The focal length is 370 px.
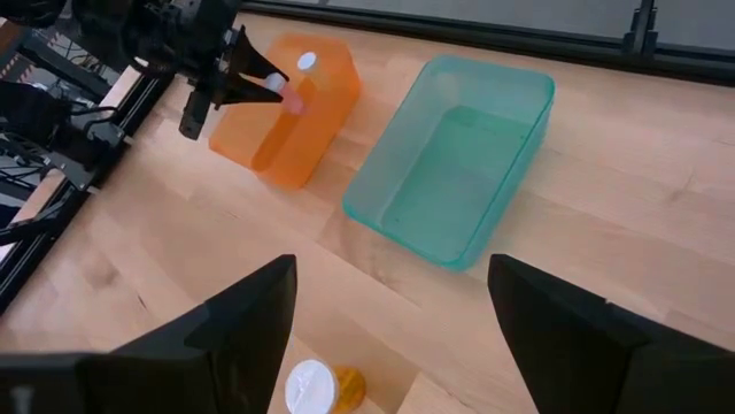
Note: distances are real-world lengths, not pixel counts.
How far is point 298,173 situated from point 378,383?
0.249m

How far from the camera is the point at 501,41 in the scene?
41.5 centimetres

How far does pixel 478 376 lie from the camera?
31.0cm

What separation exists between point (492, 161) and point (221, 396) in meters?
0.359

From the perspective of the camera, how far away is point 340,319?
1.253 ft

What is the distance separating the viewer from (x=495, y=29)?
42.2cm

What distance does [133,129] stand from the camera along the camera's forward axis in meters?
0.702

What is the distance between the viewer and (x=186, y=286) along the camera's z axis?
19.29 inches

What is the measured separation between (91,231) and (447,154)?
616 mm

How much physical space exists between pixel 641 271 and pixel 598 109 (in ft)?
0.516

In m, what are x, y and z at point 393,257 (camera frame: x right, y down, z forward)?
(0.028, 0.052, 0.385)

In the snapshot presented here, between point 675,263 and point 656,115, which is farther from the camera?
point 656,115

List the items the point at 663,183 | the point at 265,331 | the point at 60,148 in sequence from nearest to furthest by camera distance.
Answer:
1. the point at 265,331
2. the point at 663,183
3. the point at 60,148

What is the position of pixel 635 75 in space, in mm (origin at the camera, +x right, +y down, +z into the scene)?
(257, -124, 352)

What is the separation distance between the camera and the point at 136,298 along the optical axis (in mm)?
521

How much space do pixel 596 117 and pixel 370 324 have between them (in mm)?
294

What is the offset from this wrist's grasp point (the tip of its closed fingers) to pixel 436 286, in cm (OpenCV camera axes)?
(5.6, 5.8, 24.5)

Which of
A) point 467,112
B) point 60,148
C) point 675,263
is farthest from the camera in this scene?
point 60,148

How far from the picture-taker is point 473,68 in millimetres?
360

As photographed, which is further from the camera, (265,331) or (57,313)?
(57,313)

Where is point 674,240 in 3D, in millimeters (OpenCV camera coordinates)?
(242, 27, 290)

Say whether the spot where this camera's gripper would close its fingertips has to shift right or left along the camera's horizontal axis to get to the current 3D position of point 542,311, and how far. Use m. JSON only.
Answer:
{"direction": "right", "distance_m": 0.029}

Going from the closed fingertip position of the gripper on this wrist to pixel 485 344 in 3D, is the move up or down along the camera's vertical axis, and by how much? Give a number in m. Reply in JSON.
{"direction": "down", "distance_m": 0.100}

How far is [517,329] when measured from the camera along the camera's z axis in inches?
3.74

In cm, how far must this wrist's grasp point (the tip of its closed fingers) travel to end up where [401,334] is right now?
26.3

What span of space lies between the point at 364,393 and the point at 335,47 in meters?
0.384

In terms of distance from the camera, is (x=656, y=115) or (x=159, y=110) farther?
(x=159, y=110)
